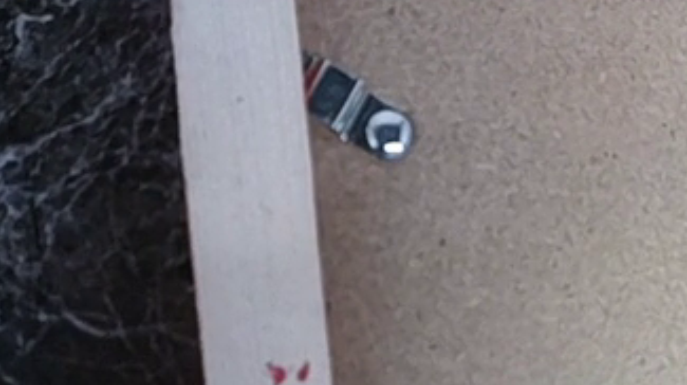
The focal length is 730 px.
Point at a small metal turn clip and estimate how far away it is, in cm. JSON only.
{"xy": [341, 100], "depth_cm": 10.0}
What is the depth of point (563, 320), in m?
0.10
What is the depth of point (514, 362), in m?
0.10
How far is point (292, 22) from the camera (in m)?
0.10
